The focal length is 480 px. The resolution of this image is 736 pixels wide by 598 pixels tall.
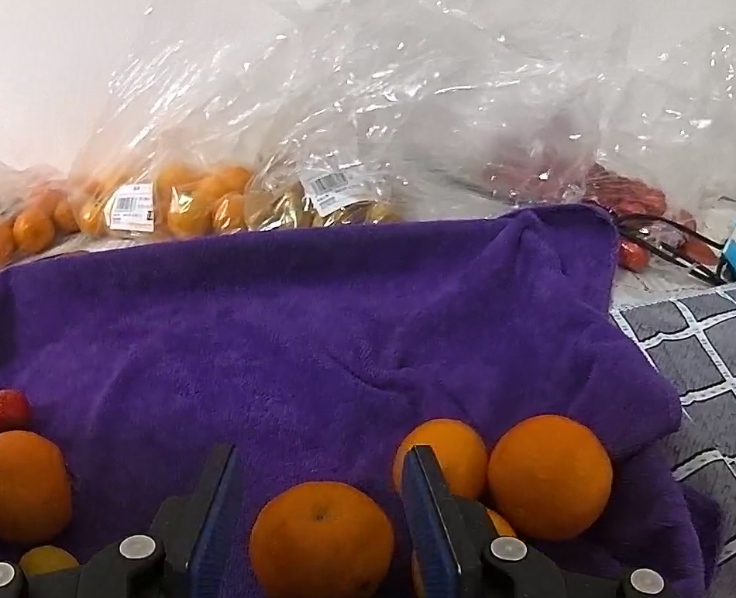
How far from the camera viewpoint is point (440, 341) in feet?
0.692

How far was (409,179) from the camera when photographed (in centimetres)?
29.9

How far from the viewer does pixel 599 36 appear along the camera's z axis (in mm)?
203

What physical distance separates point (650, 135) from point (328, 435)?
1.109 feet

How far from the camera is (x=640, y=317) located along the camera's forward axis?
22.9 cm

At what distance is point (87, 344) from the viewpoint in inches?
9.15

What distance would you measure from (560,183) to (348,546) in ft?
0.824

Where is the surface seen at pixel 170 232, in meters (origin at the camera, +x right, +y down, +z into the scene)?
(-0.140, -0.049, 0.320)

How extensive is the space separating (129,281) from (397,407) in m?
0.174

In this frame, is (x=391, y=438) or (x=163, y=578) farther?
(x=391, y=438)

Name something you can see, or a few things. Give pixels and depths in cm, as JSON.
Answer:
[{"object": "towel", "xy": [299, 336], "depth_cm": 22.4}, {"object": "red fruit", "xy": [7, 407], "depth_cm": 16.9}, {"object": "orange", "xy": [321, 548], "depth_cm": 11.2}]

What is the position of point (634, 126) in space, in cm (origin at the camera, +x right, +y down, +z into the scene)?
(21.9, -14.3, 32.8)

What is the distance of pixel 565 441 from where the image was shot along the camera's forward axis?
4.86 inches

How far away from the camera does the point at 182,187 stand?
0.325 meters

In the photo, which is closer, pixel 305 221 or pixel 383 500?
pixel 383 500

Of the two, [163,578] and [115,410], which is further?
[115,410]

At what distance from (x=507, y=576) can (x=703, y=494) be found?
127 mm

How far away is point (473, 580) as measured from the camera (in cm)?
6.8
